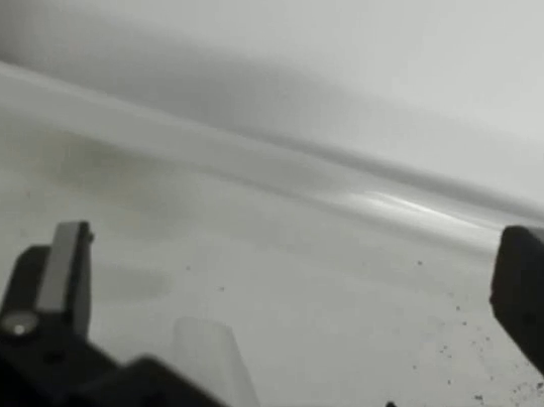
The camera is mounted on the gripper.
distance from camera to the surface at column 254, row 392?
258 millimetres

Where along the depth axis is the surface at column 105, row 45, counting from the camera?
230 millimetres

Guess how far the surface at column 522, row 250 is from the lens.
162 millimetres

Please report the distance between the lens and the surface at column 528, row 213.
267 millimetres

